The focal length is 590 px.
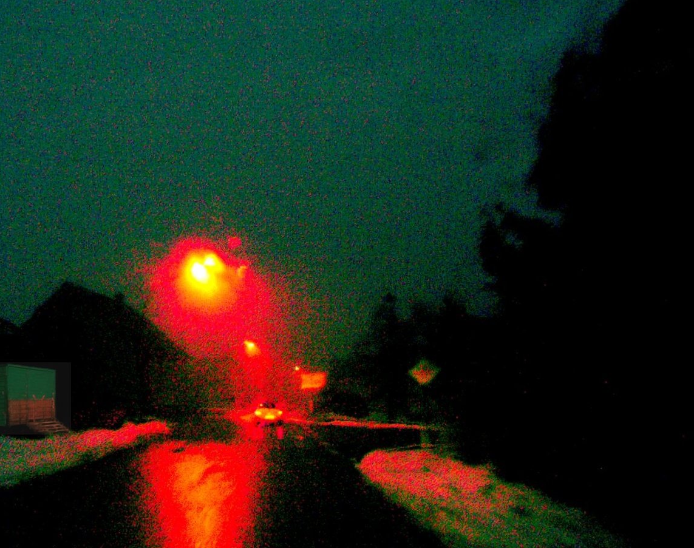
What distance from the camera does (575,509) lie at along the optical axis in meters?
6.62

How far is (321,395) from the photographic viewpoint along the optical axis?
6677cm

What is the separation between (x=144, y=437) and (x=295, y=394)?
155ft

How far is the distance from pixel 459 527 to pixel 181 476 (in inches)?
235

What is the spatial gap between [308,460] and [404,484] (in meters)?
58.3

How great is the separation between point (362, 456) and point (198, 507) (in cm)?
723

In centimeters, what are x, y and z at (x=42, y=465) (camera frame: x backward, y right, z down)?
(-1200, -683, 418)

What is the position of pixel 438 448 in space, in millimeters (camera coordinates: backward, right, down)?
(-13241, 2084, 3921)

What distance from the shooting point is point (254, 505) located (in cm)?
770

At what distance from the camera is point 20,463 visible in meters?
12.0

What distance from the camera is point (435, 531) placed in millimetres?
6374

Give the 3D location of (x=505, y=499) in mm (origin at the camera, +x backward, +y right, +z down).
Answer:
(-7589, 2061, 2898)

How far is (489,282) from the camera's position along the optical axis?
1701 centimetres

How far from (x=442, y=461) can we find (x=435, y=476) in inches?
45.8

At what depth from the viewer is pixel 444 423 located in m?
12.7

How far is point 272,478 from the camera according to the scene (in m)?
10.4

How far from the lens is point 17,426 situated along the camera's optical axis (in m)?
21.7

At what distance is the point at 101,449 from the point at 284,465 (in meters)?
6.73
